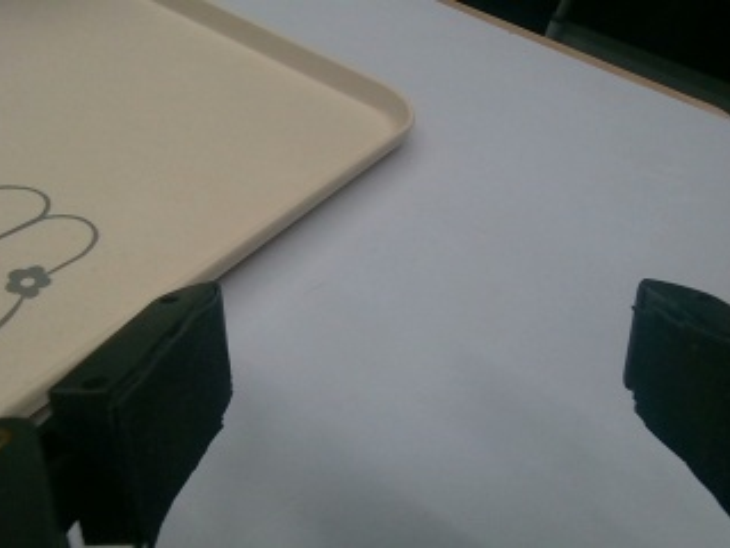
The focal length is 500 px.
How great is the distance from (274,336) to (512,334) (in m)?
0.083

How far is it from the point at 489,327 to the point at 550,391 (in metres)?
0.030

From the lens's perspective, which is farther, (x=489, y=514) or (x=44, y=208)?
(x=44, y=208)

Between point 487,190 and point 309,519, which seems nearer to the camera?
point 309,519

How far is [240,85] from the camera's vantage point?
9.98 inches

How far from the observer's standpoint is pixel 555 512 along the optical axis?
0.133 metres

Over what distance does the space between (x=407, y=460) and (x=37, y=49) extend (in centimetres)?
25.0

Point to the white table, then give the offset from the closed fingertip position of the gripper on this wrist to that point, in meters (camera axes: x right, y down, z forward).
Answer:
(496, 284), offset (0.038, -0.002, 0.080)

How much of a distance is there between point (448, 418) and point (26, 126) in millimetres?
193

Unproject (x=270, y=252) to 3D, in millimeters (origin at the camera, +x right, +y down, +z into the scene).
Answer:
(-34, -8, 179)

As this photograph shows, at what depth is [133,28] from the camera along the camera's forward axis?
0.273m

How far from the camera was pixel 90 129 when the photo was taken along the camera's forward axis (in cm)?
20.4

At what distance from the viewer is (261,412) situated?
0.447 feet

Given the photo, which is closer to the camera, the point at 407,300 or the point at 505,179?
the point at 407,300

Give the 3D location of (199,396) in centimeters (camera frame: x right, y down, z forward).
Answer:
(-2.7, 2.0, 8.3)

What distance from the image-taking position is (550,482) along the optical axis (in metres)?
0.138

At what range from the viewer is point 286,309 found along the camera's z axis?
0.162 metres

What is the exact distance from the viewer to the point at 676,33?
4.725 ft
